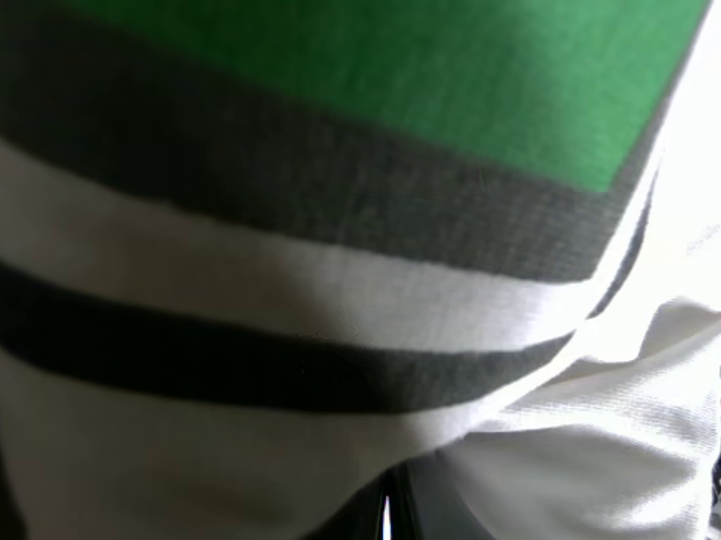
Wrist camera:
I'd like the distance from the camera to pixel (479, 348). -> around 76 millimeters
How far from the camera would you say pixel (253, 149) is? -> around 57 millimeters
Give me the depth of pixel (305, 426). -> around 74 millimeters
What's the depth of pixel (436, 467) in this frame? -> around 72 millimeters
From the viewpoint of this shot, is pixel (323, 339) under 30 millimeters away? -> nope
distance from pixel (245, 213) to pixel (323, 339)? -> around 20 millimeters
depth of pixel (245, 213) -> around 59 millimeters
